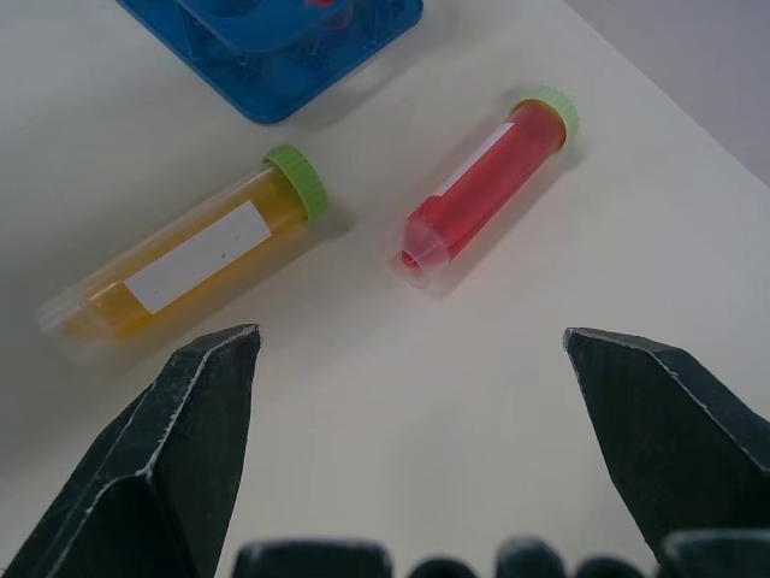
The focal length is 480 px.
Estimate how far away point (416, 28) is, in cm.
27.7
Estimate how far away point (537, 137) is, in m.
0.229
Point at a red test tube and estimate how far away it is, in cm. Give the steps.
Location: (542, 123)
Endpoints: (398, 270), (567, 98)
Size in the image = √((567 - 398)² + (270 - 98)²) = 241 px
Physical size ≈ 12.4 cm
Depth = focal length × physical size / size in the image = 480 × 12.4 / 241 = 24.7 cm
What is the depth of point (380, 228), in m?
0.231
